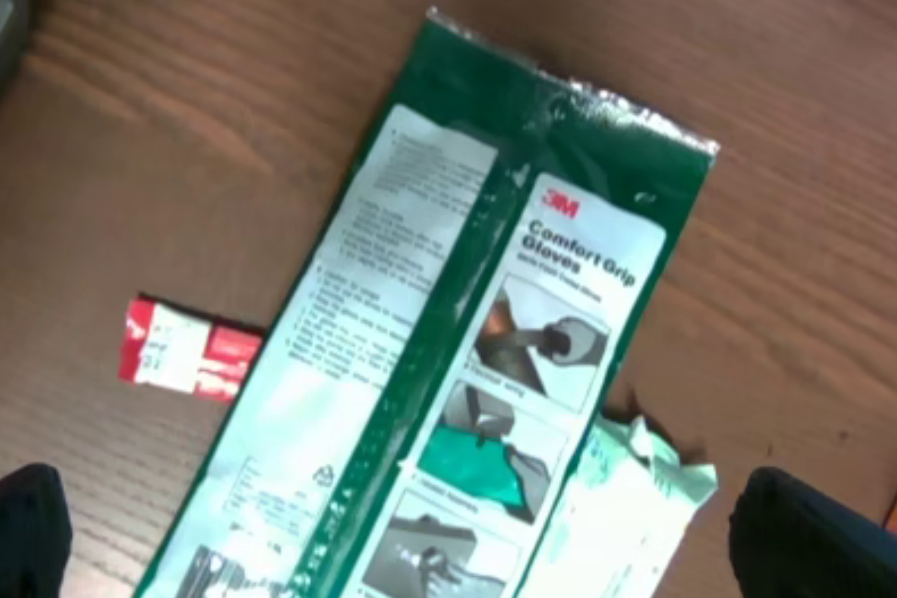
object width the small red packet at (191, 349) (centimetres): 3
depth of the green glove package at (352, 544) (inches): 11
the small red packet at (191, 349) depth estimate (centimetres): 30
